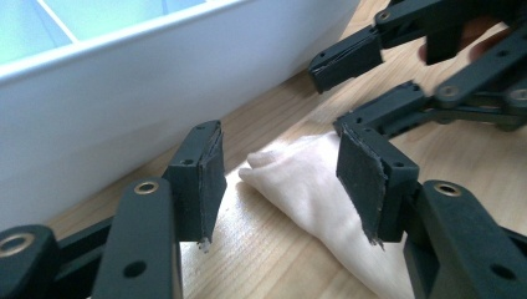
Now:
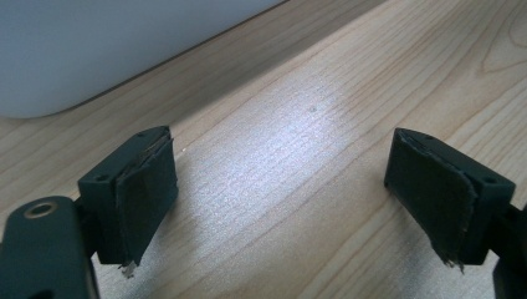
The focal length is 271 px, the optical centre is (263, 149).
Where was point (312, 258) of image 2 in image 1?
out of view
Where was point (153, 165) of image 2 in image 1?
on the gripper
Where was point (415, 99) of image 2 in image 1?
[299, 245]
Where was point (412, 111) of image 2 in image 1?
[295, 260]
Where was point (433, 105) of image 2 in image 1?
[315, 250]
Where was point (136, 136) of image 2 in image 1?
on the gripper
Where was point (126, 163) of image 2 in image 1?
on the gripper
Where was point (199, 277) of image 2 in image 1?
out of view
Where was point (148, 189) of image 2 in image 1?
on the gripper
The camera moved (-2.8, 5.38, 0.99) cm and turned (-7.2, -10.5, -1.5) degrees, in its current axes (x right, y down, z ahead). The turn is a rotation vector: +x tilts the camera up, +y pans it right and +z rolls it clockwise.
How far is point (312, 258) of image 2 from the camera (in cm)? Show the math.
Same point in image 1: out of view, so can't triangulate
Depth: about 9.3 cm
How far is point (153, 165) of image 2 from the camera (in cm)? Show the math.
Same point in image 1: it moves with the camera, so can't triangulate
Depth: about 7.8 cm
